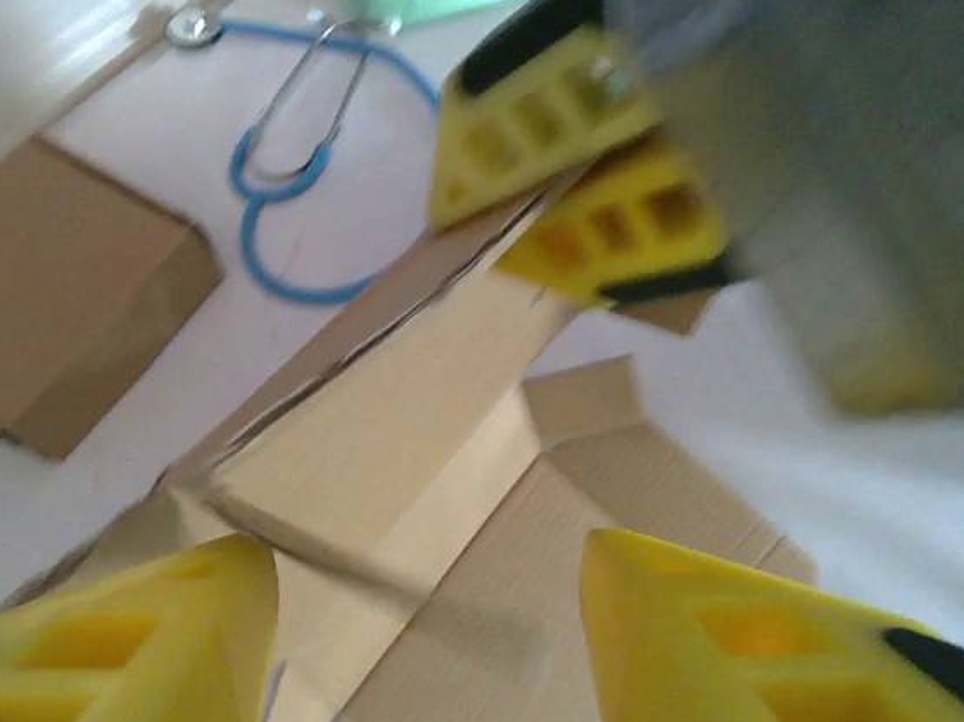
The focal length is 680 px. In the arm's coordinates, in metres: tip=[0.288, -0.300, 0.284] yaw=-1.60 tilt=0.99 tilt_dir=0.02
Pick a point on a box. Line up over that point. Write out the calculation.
Box: pixel (45, 289)
Going straight down, the gripper lands at: (471, 674)
Error right in the picture ~ -0.233 m
Error up in the picture ~ 0.194 m
Picture right, in the arm's axes = (cos(yaw), sin(yaw)) = (cos(-1.60), sin(-1.60)) = (-0.029, -1.000)
Picture up, in the arm's axes = (-sin(yaw), cos(yaw)) = (1.000, -0.029)
Move = error right * picture right + error up * picture up = -0.233 * (-0.029, -1.000) + 0.194 * (1.000, -0.029) = (0.201, 0.227) m
Goal = tip + move = (0.288, -0.300) + (0.201, 0.227) = (0.489, -0.073) m
Length of the move = sqrt(0.201**2 + 0.227**2) = 0.303 m
Lined up before moving (within 0.02 m)? 0.303 >= 0.02, so no
